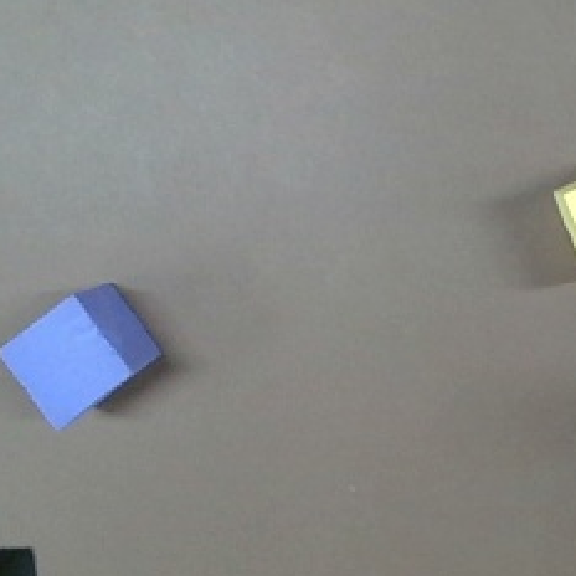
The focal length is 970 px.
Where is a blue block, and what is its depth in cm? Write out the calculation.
Location: (90, 343)
Opposite edges: (28, 391), (134, 313)
Size in the image = √((134 - 28)² + (391 - 313)²) = 132 px
Physical size ≈ 7.8 cm
Distance from the camera = focal length · physical size / size in the image = 970 · 7.8 / 132 = 57.3 cm
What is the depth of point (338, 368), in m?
0.613
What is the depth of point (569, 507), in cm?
60.8
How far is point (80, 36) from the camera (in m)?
0.610
